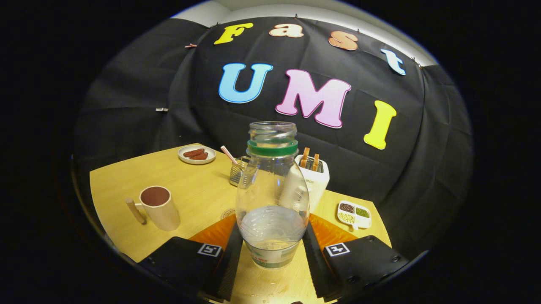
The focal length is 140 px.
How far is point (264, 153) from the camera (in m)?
0.089
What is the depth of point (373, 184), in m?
0.636
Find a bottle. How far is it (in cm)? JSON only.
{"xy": [273, 202], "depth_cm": 9.0}
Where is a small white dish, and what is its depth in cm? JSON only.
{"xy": [188, 148], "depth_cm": 67.0}
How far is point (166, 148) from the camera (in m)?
0.903
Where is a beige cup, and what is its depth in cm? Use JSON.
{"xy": [164, 215], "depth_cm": 19.0}
